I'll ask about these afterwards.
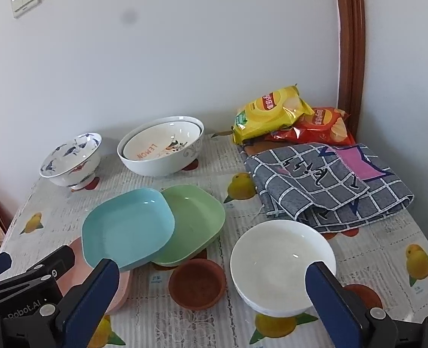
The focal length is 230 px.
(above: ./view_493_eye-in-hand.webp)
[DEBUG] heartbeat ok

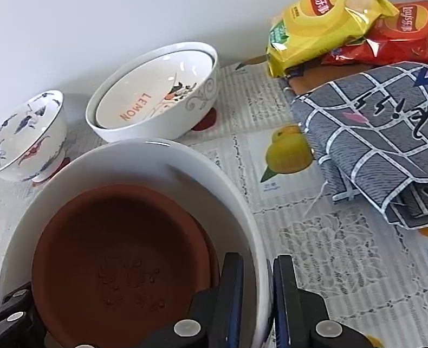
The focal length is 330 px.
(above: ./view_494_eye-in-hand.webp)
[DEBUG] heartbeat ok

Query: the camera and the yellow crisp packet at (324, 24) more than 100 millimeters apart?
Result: Yes
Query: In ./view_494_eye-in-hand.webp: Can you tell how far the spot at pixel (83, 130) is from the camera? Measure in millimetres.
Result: 556 millimeters
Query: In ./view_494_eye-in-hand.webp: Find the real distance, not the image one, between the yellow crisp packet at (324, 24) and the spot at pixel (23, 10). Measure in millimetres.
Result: 474 millimeters
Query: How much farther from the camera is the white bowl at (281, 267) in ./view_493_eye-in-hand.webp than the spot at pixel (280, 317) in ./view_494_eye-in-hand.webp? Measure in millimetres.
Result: 196 millimeters
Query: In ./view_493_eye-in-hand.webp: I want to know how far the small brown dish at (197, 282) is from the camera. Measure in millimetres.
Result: 280 millimeters
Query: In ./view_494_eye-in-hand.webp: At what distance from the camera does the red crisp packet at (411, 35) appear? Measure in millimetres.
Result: 339 millimeters
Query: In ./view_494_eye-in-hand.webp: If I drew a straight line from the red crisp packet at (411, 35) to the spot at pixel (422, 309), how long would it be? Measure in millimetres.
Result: 324 millimeters
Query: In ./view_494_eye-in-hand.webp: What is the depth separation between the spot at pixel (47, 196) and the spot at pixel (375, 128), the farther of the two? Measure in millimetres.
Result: 151 millimeters
